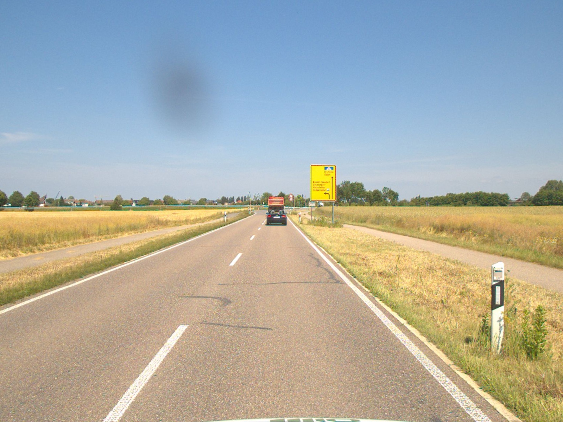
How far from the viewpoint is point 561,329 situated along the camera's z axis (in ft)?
25.9

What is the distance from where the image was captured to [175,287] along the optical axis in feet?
36.1

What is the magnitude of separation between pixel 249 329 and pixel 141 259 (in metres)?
10.8

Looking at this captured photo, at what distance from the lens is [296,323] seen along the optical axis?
24.9 feet

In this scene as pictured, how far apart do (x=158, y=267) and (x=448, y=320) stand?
9.32m

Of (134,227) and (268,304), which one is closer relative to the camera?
(268,304)

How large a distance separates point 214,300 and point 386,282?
12.8 ft

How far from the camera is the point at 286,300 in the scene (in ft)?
31.0

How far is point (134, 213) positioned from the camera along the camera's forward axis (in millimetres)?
53256

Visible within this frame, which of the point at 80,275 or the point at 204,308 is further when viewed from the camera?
the point at 80,275

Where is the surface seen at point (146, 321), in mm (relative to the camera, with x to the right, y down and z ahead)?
(-1848, 1433, 7771)

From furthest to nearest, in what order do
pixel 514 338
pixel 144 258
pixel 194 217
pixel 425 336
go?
pixel 194 217 > pixel 144 258 > pixel 425 336 > pixel 514 338

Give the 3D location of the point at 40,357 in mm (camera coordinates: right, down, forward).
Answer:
(-2515, 1454, 5952)

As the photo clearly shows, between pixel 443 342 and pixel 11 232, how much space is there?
906 inches

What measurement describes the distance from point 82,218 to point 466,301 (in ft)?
116

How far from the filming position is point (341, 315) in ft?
26.7

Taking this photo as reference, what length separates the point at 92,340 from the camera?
6681 mm

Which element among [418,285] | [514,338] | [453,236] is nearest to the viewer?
[514,338]

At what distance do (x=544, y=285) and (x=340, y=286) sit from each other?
5.10 meters

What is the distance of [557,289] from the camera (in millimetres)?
11138

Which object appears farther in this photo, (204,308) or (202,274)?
(202,274)

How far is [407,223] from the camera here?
1869 inches

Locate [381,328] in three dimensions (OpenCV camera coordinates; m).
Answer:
(1.31, 1.46, 7.42)
